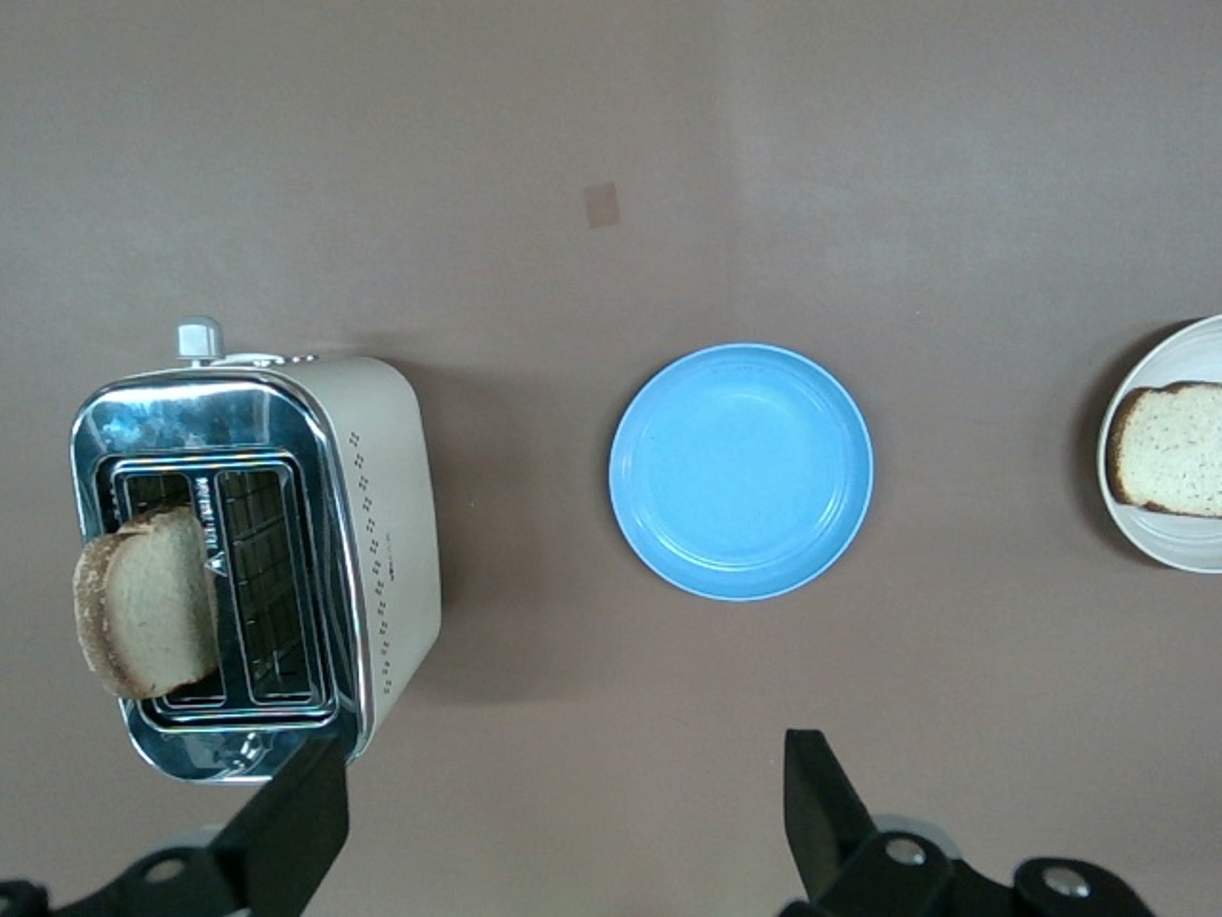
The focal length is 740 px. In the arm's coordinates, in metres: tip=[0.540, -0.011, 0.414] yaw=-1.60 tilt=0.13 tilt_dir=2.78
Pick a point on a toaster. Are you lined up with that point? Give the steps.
Toaster: at (294, 457)
Spot straight below the gripper: (625, 437)
Error right in the image ≈ -0.175 m
Error up in the image ≈ 0.020 m, after correcting for the viewing angle (in raw pixels, the point is below the landing spot)
Image right, in the arm's axes = (cos(yaw), sin(yaw)) = (cos(-1.60), sin(-1.60)) = (-0.029, -1.000)
Image up, in the arm's axes = (-sin(yaw), cos(yaw)) = (1.000, -0.029)
Move = error right × image right + error up × image up = -0.175 × (-0.029, -1.000) + 0.020 × (1.000, -0.029) = (0.025, 0.174) m
Goal = tip + move = (0.540, -0.011) + (0.025, 0.174) = (0.565, 0.163) m
Distance to move = √(0.025² + 0.174²) = 0.176 m
Lined up (within 0.02 m)? 0.176 ≥ 0.02, so no
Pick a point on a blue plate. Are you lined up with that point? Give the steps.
Blue plate: at (739, 449)
Spot straight below the gripper: (625, 437)
Error right in the image ≈ 0.087 m
Error up in the image ≈ -0.013 m
Image right, in the arm's axes = (cos(yaw), sin(yaw)) = (cos(-1.60), sin(-1.60)) = (-0.029, -1.000)
Image up, in the arm's axes = (-sin(yaw), cos(yaw)) = (1.000, -0.029)
Move = error right × image right + error up × image up = 0.087 × (-0.029, -1.000) + (-0.013) × (1.000, -0.029) = (-0.016, -0.087) m
Goal = tip + move = (0.540, -0.011) + (-0.016, -0.087) = (0.524, -0.098) m
Distance to move = √((-0.016)² + (-0.087)²) = 0.088 m
Lined up (within 0.02 m)? 0.088 ≥ 0.02, so no
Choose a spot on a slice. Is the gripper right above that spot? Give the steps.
Slice: at (142, 583)
Spot straight below the gripper: (625, 437)
Error right in the image ≈ -0.254 m
Error up in the image ≈ -0.043 m
Image right, in the arm's axes = (cos(yaw), sin(yaw)) = (cos(-1.60), sin(-1.60)) = (-0.029, -1.000)
Image up, in the arm's axes = (-sin(yaw), cos(yaw)) = (1.000, -0.029)
Move = error right × image right + error up × image up = -0.254 × (-0.029, -1.000) + (-0.043) × (1.000, -0.029) = (-0.036, 0.255) m
Goal = tip + move = (0.540, -0.011) + (-0.036, 0.255) = (0.504, 0.244) m
Distance to move = √((-0.036)² + 0.255²) = 0.258 m
Lined up (within 0.02 m)? 0.258 ≥ 0.02, so no
